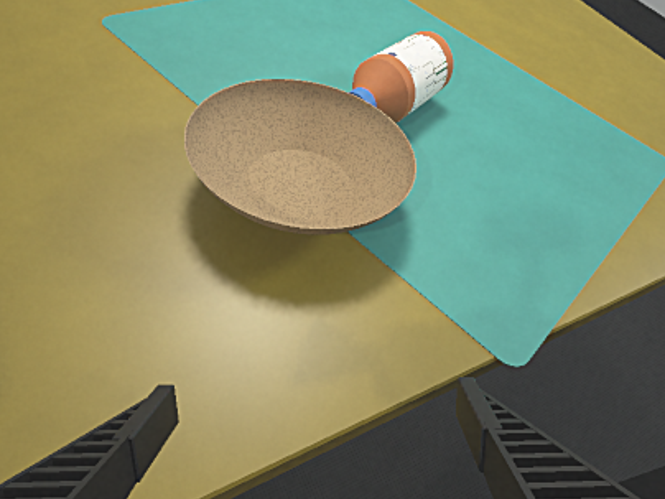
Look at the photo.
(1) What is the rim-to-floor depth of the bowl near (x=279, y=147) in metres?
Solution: 0.041
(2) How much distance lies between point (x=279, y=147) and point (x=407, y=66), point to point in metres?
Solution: 0.142
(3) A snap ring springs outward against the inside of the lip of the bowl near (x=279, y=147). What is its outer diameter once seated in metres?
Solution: 0.169
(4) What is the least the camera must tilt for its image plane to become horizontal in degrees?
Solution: 41
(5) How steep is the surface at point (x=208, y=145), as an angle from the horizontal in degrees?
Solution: 46
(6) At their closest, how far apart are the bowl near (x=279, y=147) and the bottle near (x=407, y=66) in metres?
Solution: 0.006
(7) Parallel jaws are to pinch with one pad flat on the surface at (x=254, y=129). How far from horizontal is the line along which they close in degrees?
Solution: 51
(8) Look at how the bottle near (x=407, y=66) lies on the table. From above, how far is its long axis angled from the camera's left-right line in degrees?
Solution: 53
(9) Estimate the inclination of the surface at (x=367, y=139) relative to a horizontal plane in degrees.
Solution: 44
